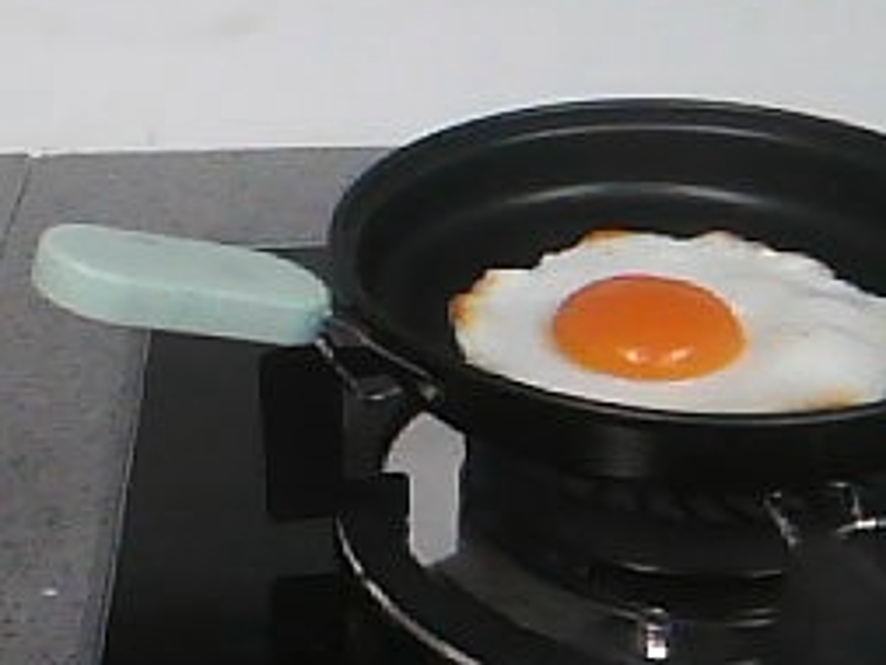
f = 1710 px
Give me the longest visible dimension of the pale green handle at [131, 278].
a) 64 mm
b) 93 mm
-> a
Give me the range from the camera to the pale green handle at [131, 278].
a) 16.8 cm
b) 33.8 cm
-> b
